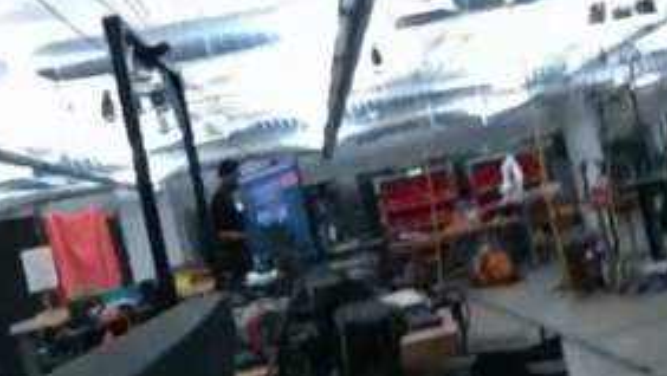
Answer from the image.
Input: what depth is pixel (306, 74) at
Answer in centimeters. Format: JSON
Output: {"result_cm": 537.8}
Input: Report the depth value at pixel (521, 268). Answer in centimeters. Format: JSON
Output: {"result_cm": 526.8}
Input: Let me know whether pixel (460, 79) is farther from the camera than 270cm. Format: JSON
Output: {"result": true}
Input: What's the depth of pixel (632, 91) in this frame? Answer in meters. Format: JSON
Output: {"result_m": 5.318}
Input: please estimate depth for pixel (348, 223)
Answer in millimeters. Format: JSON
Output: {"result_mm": 5289}
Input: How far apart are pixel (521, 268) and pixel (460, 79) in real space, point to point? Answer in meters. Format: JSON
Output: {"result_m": 1.396}
